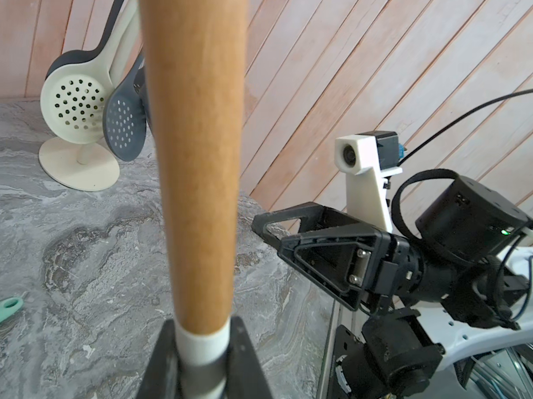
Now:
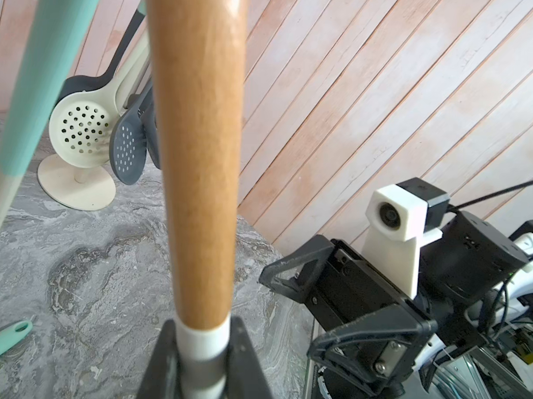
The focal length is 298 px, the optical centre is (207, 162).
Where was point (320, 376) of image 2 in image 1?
[339, 365]
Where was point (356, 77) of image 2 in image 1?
[376, 45]
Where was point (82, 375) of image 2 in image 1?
[73, 353]
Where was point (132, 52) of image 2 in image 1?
[123, 17]
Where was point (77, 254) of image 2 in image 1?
[75, 233]
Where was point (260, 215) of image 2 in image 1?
[276, 200]
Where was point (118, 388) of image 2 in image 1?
[111, 368]
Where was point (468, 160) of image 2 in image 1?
[509, 130]
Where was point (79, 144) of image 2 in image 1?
[74, 119]
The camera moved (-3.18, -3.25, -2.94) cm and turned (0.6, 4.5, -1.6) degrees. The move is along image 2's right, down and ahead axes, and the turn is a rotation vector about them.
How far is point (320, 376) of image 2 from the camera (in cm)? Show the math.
In image 1: (339, 365)
Lens distortion: small, but non-square pixels can throw off triangulation
Estimated depth ≈ 50.8 cm
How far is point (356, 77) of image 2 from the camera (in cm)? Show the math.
In image 1: (376, 45)
Lens distortion: small, but non-square pixels can throw off triangulation
Estimated depth ≈ 69.0 cm
